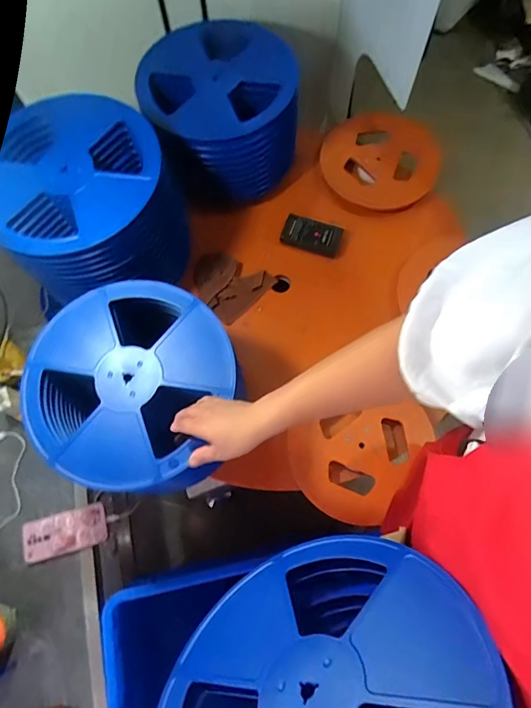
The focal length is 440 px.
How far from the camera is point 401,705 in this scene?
34.6 cm

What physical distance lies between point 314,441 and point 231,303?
332mm

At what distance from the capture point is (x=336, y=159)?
96.3 cm

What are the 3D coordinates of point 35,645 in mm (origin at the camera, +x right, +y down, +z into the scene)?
(-414, 526, 792)

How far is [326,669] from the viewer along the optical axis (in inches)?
15.62

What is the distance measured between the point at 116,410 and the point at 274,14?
3.698 feet

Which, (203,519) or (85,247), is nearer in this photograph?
(85,247)

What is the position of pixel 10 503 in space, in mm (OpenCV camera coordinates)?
(-500, 293, 862)

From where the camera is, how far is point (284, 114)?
0.85 m

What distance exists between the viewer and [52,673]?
777 millimetres

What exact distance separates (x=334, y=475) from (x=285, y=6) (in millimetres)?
1136

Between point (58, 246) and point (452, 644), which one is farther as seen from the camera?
point (58, 246)

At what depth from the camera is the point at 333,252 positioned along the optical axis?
37.89 inches

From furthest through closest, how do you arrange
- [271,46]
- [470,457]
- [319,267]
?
[319,267]
[271,46]
[470,457]

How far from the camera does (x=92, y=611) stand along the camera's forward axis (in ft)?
2.63

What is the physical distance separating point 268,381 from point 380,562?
0.51 m

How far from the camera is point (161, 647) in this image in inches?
31.30

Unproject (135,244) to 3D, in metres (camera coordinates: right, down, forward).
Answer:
(-0.236, -0.199, 0.800)

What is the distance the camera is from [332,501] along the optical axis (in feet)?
2.56

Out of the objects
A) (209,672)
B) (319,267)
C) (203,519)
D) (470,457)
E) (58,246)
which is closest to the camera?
(470,457)

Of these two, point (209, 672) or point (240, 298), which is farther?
point (240, 298)

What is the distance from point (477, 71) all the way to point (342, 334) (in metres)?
1.21

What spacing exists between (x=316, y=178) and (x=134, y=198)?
1.439ft
